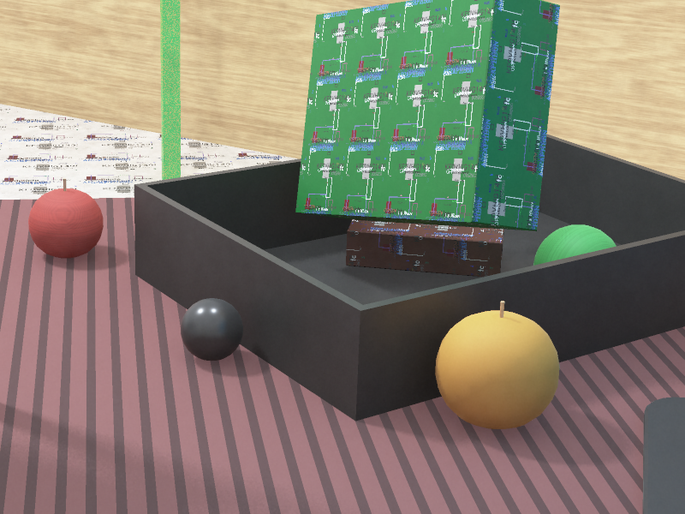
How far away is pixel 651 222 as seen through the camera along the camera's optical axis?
3.857 feet

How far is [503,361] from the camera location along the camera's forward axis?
0.835m

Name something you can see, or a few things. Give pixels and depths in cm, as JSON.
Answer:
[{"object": "box", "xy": [430, 113], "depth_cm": 98.3}]

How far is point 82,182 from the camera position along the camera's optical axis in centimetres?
414.5

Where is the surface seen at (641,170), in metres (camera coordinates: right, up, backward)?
(0.252, 0.073, -1.174)

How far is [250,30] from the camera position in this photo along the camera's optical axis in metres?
4.413

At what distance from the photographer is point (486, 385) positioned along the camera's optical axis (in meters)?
0.836

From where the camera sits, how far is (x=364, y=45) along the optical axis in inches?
41.59

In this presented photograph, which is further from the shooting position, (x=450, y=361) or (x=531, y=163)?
(x=531, y=163)

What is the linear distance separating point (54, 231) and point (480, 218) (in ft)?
1.185

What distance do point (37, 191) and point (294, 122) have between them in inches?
34.07

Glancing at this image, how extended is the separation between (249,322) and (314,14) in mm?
3413

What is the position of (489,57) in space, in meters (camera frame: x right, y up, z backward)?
(0.099, 0.134, -0.938)

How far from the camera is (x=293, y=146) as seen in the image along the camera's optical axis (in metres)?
4.461

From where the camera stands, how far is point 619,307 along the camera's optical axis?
39.14 inches

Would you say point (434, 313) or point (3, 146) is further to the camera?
point (3, 146)

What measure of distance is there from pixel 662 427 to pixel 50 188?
339.1 cm

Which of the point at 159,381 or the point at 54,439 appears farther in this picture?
the point at 159,381
